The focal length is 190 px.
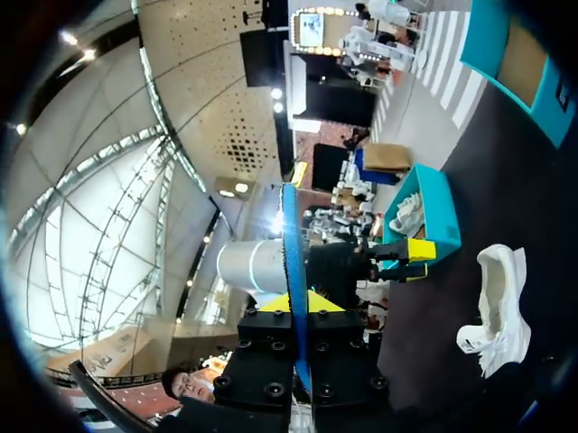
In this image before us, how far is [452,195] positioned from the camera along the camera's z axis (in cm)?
49.5

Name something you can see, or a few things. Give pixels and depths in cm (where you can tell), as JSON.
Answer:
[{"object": "insole", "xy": [289, 244], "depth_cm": 9.1}, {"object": "white shoe", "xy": [497, 308]}]

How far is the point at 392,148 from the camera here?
9.094 ft

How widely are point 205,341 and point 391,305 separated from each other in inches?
261.10

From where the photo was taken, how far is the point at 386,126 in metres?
4.077

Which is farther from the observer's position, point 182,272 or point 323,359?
point 182,272

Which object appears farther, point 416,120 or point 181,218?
point 181,218

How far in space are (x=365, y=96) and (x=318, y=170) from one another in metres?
3.196

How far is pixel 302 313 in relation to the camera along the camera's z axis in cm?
8.7

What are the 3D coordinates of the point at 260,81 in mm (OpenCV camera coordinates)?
(-1265, -4298, 4565)

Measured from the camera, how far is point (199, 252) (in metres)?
5.541

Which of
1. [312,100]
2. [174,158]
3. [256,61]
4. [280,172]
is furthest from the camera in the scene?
[280,172]

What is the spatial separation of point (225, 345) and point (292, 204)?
780.6 centimetres

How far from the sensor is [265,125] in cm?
590.7

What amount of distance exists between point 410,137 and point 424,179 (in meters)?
2.817

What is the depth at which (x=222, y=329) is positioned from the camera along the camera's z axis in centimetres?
579.6

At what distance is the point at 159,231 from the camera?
13.548 feet

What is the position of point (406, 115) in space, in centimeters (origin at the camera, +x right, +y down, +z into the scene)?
(194.5, -196.8, 273.4)
